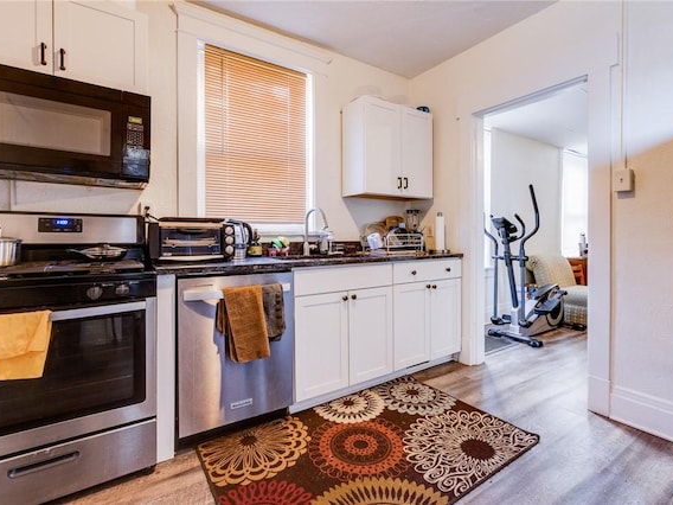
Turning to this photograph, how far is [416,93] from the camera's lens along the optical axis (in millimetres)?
3376

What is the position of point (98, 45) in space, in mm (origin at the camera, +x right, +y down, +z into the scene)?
(-1226, -1070, 1793)

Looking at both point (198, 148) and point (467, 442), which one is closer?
point (467, 442)

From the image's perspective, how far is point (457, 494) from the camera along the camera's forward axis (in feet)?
4.66

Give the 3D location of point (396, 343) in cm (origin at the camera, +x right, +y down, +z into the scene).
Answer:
(45, 68, 251)

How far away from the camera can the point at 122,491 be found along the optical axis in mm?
1528

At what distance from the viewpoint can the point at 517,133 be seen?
15.4 feet

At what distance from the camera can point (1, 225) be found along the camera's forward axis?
5.73 ft

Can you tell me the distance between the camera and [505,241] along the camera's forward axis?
3.77 meters

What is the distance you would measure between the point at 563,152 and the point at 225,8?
18.3 ft

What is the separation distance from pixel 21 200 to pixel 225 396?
1.52 m

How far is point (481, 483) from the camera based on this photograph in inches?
58.7

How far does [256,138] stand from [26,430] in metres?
2.13

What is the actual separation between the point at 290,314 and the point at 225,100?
1655 millimetres

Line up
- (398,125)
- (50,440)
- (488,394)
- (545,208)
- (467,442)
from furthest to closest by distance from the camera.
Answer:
(545,208), (398,125), (488,394), (467,442), (50,440)

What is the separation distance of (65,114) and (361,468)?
223 cm

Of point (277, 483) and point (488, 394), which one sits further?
point (488, 394)

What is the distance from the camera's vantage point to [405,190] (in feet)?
9.84

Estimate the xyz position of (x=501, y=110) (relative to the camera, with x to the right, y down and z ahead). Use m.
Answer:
(1.34, -1.15, 2.69)

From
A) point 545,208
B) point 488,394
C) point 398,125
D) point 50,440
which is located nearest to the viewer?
point 50,440

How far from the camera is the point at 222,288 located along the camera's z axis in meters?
1.81

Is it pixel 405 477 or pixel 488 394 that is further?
pixel 488 394

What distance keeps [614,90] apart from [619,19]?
0.41 metres
